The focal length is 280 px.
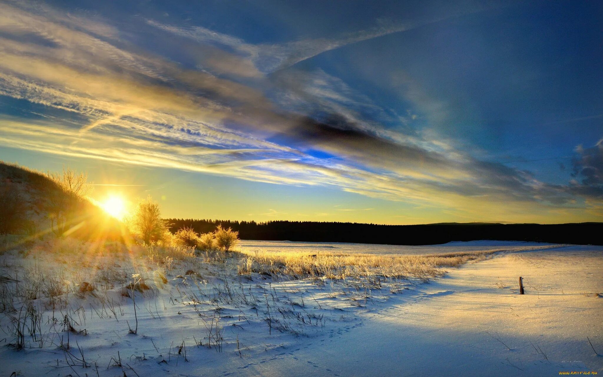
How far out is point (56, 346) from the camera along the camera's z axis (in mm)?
3736

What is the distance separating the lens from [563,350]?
3756 mm

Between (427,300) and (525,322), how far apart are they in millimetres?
2997

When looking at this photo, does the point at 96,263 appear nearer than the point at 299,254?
Yes

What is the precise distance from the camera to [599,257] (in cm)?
2783

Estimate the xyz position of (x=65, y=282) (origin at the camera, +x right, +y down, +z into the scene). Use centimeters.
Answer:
(-687, 274, 828)

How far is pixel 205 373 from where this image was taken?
3.32 meters

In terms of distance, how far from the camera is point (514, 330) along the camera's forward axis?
15.5ft

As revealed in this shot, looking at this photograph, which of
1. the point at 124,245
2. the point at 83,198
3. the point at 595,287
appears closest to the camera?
the point at 595,287

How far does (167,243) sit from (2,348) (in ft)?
67.3

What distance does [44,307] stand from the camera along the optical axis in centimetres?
559

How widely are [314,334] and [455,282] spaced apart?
32.6 feet

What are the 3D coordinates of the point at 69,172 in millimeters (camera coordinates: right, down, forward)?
(-14689, -990, 18031)

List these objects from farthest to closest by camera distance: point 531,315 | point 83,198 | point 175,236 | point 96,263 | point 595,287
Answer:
point 175,236 > point 83,198 > point 96,263 > point 595,287 > point 531,315

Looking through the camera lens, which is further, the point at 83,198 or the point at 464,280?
the point at 83,198

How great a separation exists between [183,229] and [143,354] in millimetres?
25992

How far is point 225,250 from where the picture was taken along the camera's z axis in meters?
27.5

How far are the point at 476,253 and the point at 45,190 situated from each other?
2013 inches

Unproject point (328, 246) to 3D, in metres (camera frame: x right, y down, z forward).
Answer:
(5.88, 12.59, 61.38)

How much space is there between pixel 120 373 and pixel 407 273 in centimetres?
1290

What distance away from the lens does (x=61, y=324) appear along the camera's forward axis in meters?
4.54

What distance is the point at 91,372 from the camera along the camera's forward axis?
3199mm
